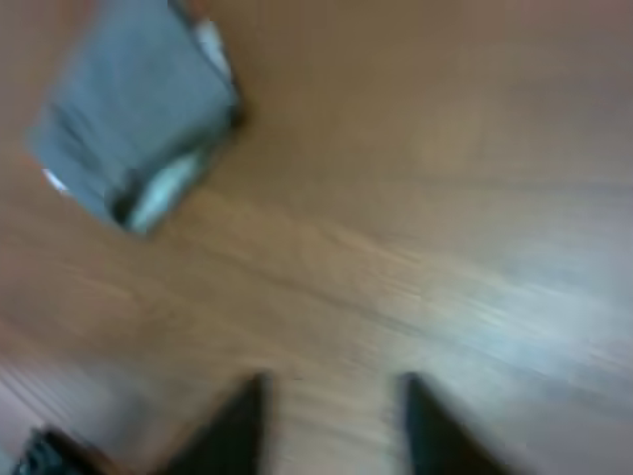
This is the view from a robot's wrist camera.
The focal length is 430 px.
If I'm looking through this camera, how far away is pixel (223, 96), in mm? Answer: 538mm
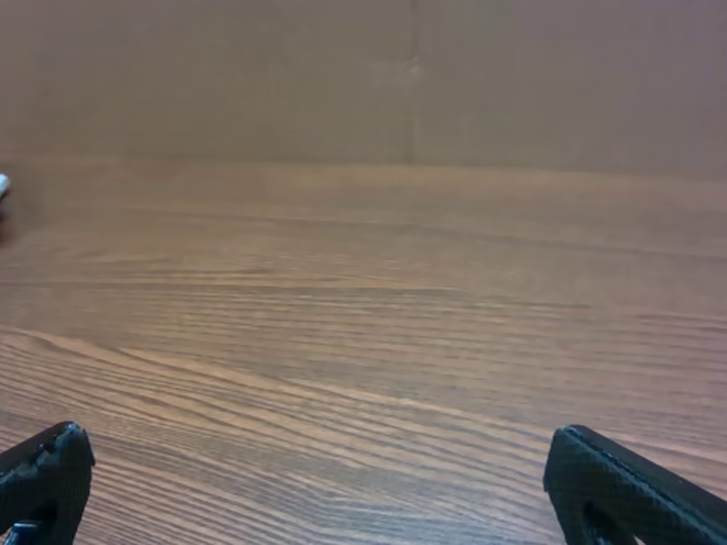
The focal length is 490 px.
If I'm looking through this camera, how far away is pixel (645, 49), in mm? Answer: 499mm
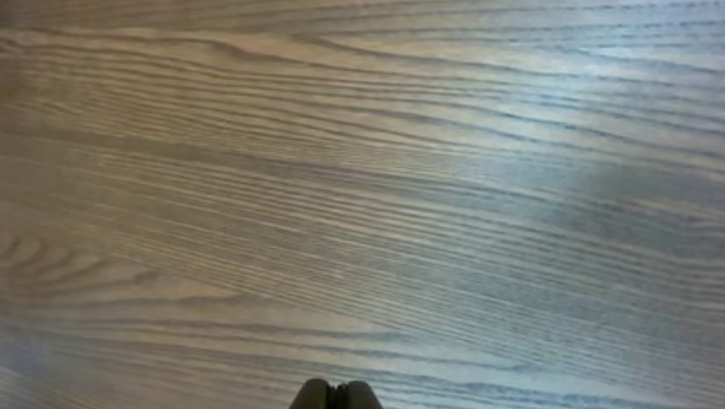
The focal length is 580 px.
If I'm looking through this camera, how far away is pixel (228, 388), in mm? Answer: 388mm
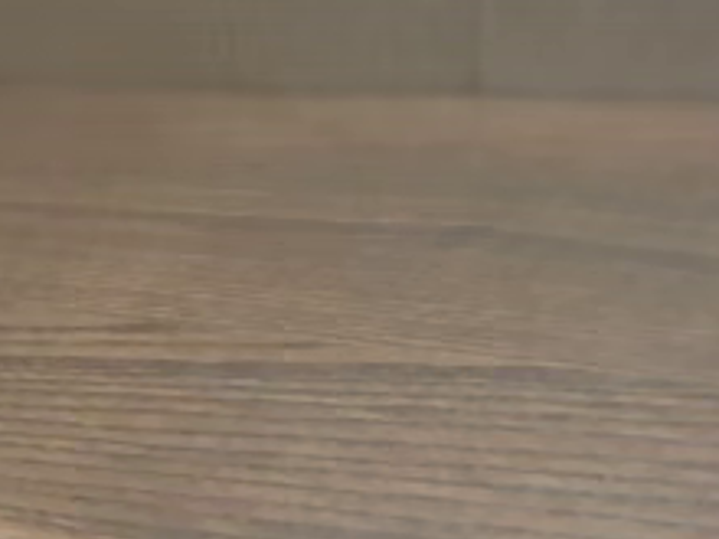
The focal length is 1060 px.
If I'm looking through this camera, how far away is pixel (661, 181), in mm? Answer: 530mm
